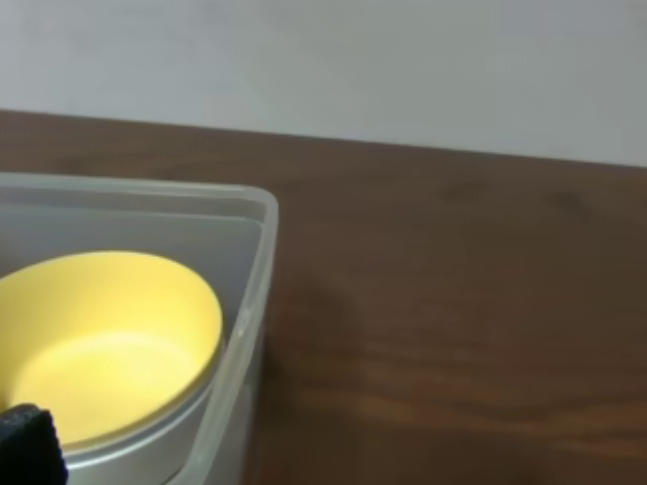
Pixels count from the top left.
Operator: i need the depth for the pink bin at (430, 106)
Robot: I can't answer that: there isn't a pink bin in the photo.
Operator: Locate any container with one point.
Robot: (251, 305)
